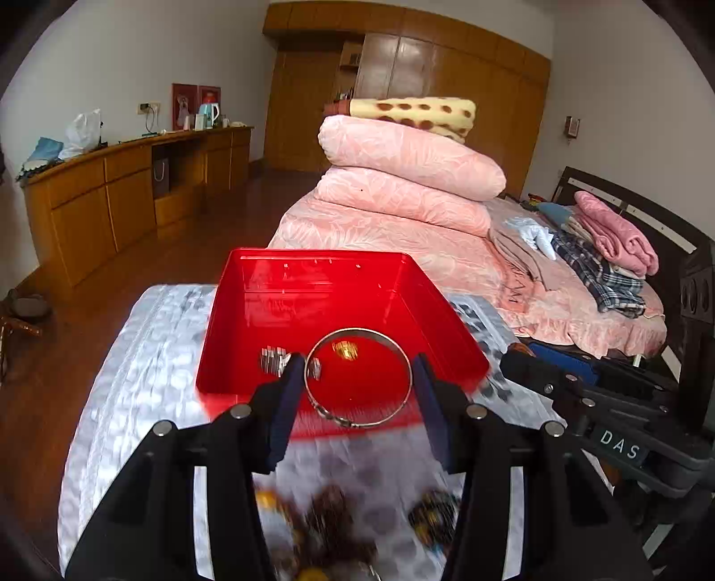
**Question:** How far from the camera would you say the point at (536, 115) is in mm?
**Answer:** Close to 2377 mm.

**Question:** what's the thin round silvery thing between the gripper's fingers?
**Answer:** a metal ring or bangle

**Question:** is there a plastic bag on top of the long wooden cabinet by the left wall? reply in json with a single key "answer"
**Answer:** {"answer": "yes"}

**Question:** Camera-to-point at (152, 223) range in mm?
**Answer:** The point at (152, 223) sits about 1345 mm away.

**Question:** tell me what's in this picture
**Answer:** a black gripper holds a silvery ring in front of a red bin on a quilted white cover, in a bedroom with rolled-up pink bedding on a bed and wooden cabinets behind.

